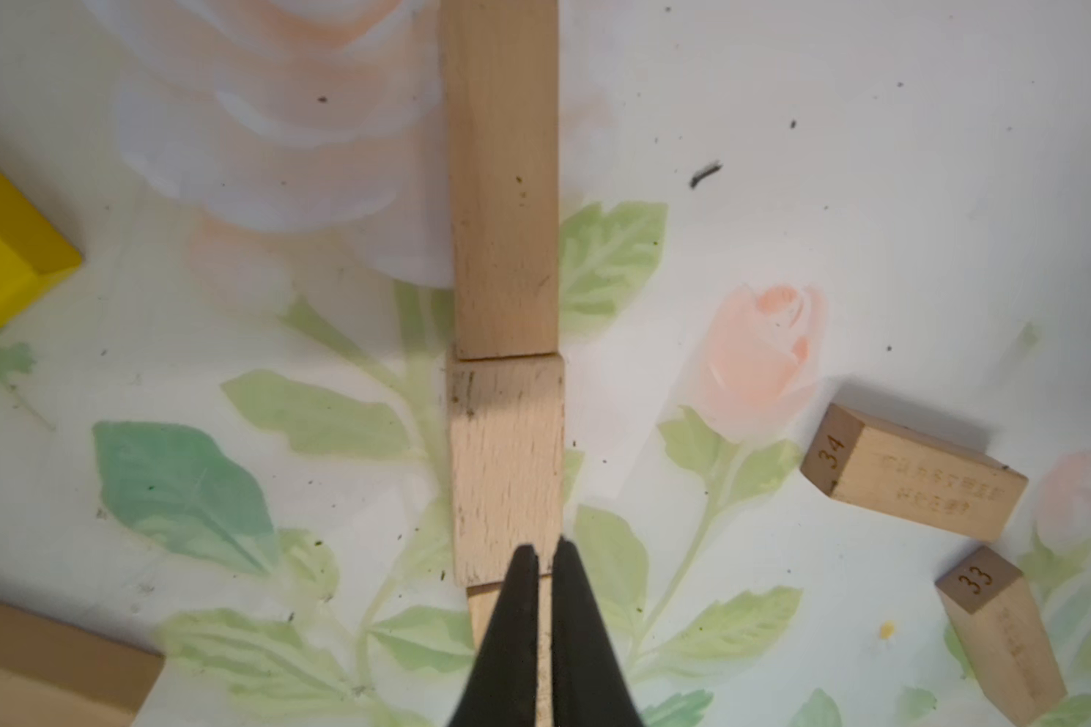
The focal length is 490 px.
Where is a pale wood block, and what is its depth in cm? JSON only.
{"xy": [881, 466], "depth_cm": 15.3}
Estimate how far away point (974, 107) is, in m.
0.147
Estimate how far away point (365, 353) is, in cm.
12.7
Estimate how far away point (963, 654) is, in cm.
20.5
